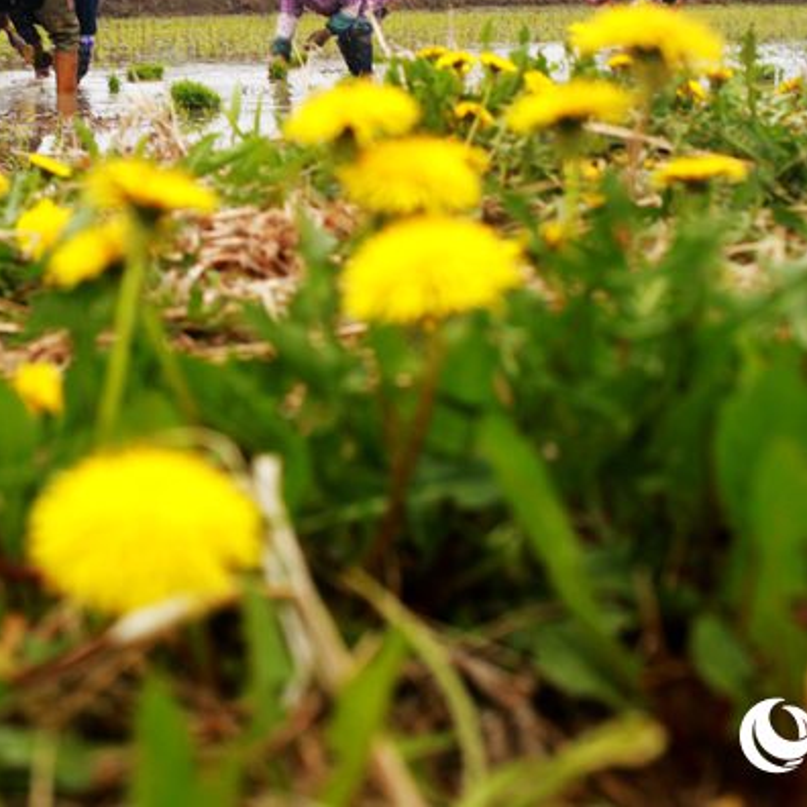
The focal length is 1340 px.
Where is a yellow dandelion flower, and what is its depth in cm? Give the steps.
Position in the image: (143, 530)
Endpoints: (29, 532), (261, 528)
Apparent size = √((261 - 29)² + (532 - 528)²) = 232 px
Actual size ≈ 4.3 cm
Distance from the camera = focal length × actual size / apparent size = 1340 × 4.3 / 232 = 24.8 cm
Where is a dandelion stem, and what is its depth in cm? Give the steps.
Position in the image: (408, 457)
Endpoints: (378, 567), (443, 331)
Apparent size = √((443 - 378)² + (567 - 331)²) = 245 px
Actual size ≈ 4.8 cm
Distance from the camera = focal length × actual size / apparent size = 1340 × 4.8 / 245 = 26.3 cm
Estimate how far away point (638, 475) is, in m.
0.273
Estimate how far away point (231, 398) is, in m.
0.278
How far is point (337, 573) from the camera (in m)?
0.272
